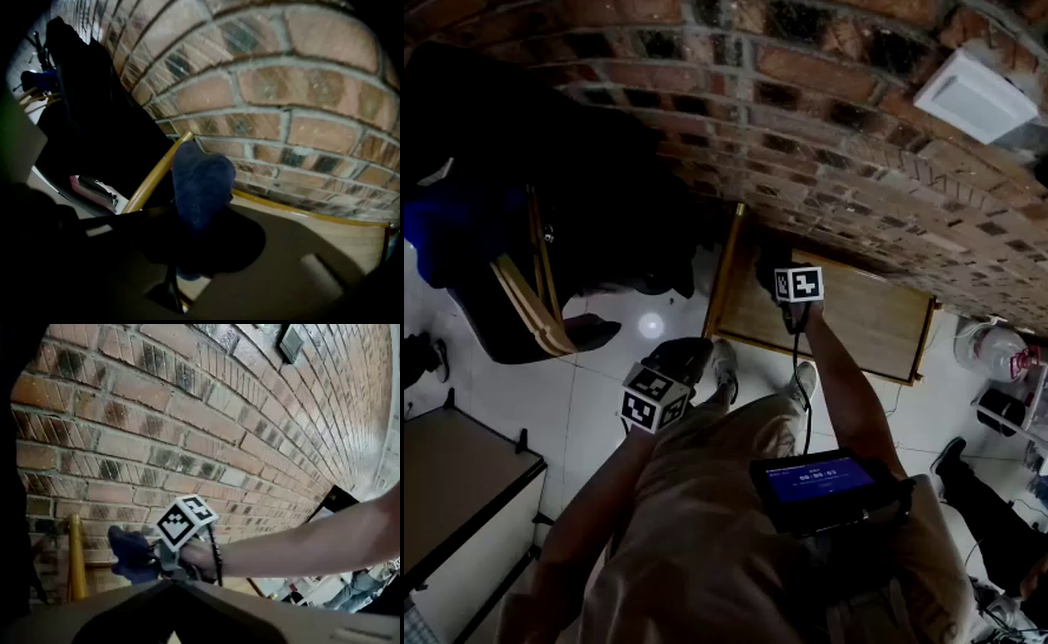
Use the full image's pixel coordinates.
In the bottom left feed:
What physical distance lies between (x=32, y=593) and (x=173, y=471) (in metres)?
0.644

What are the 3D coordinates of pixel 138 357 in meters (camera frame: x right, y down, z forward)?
(-0.096, -0.218, 0.259)

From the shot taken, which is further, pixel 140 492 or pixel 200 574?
pixel 140 492

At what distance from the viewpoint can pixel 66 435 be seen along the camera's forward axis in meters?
0.260

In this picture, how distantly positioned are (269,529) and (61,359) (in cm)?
118.6

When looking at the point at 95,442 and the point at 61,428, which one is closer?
the point at 61,428

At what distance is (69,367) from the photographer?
0.687 ft

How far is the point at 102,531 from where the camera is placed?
1.362 feet

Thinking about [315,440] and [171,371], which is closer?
[171,371]

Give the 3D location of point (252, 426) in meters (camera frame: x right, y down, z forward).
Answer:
(0.147, -0.162, 0.494)

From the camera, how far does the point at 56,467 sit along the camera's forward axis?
0.275 meters

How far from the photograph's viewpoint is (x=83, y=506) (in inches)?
13.77

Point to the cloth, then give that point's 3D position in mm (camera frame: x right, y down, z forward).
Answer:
(128, 553), at (-142, 140, 321)

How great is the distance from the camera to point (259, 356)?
0.379m

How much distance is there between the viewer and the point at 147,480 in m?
0.409

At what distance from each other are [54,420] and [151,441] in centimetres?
19.1

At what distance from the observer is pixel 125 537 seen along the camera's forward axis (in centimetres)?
33.4

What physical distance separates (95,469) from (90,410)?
0.395 ft
